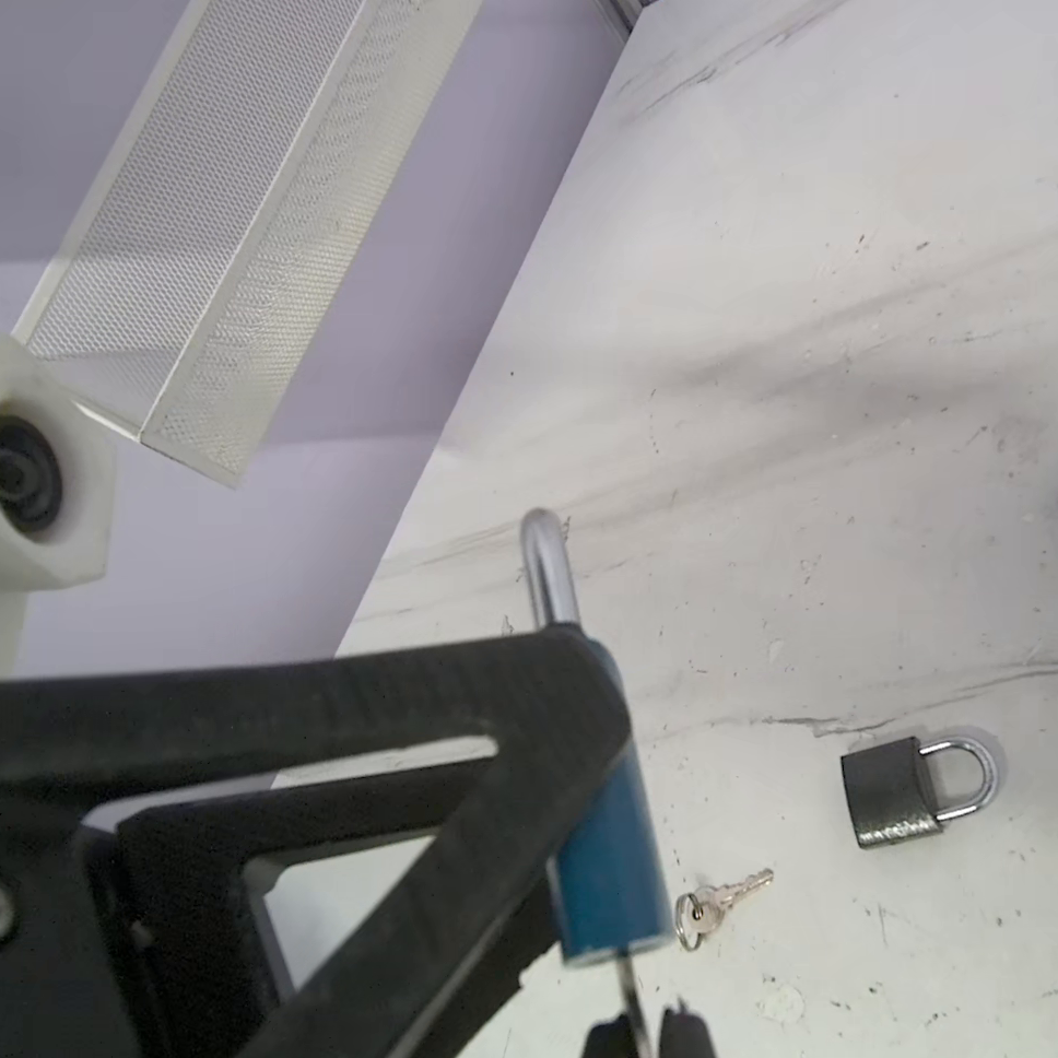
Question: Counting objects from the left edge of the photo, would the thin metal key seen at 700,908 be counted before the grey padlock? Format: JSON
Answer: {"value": "yes"}

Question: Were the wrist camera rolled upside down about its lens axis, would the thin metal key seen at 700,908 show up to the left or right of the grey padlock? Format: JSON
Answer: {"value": "right"}

